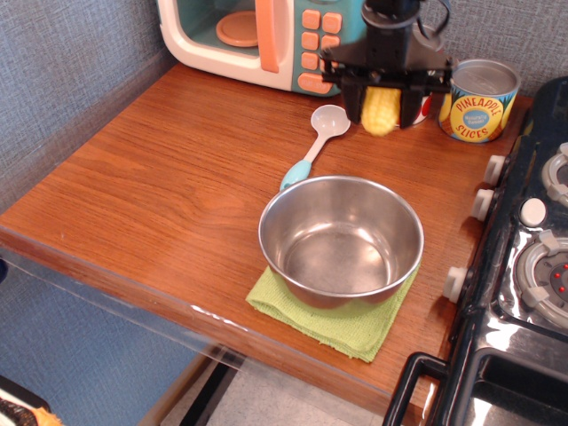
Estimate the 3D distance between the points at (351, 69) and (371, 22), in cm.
5.9
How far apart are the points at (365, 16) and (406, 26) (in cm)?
2.9
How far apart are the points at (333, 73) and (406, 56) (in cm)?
5.9
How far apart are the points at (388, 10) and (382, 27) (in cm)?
1.2
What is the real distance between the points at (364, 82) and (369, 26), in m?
0.066
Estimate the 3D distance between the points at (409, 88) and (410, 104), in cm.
1.4
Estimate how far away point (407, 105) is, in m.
0.424
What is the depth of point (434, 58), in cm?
40.3
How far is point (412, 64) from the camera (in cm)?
40.2
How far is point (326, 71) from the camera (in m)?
0.432
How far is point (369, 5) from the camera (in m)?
0.366
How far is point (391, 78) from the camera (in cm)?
42.1
